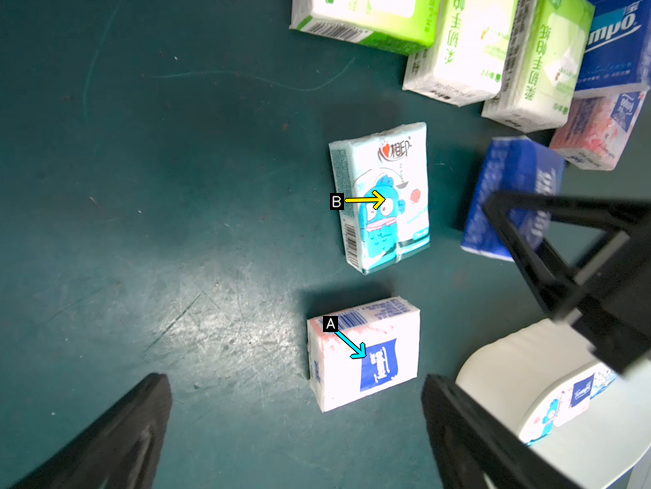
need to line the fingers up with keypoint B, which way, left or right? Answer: Right.
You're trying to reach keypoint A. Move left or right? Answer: Right.
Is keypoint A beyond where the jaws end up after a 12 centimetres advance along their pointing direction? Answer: No.
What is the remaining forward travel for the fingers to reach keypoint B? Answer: 8.1 centimetres.
